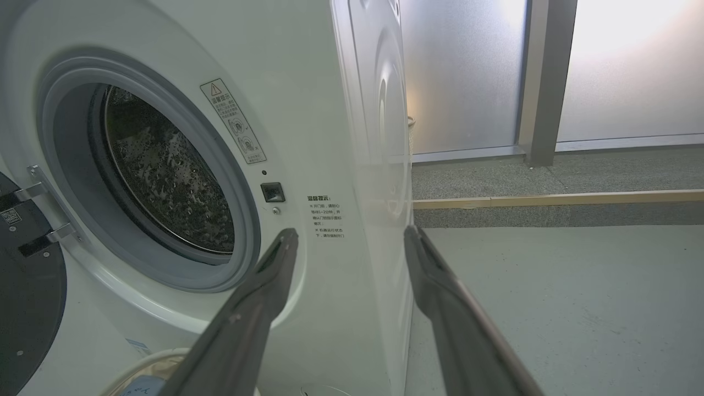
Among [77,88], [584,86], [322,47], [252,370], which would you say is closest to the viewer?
[252,370]

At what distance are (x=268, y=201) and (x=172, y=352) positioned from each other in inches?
14.61

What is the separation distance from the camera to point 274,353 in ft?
1.327

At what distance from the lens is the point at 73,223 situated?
42.1 cm

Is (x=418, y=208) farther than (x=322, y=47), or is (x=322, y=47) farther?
(x=418, y=208)

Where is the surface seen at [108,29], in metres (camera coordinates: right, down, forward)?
(-0.228, -0.157, 0.241)

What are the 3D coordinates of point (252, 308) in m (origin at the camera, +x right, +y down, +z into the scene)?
(-0.026, 0.030, 0.072)

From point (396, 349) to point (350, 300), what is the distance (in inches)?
7.03

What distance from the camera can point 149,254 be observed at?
0.438m

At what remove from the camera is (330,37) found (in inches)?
7.36

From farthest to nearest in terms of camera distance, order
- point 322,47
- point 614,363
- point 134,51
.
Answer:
point 614,363 → point 134,51 → point 322,47

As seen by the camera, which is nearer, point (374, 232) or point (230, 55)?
point (230, 55)

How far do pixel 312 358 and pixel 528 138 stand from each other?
1052mm

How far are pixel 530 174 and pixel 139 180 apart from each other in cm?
114.7

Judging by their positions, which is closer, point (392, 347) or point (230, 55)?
point (230, 55)

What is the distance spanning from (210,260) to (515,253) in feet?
2.711

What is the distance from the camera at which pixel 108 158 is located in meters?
0.427

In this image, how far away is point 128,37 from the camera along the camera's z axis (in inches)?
9.45

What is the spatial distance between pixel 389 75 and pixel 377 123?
126 millimetres

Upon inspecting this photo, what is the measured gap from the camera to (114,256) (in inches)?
17.31

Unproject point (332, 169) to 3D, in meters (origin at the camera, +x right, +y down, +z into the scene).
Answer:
(-0.016, -0.023, 0.234)

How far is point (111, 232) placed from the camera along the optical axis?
41.6cm

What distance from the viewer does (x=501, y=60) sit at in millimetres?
984
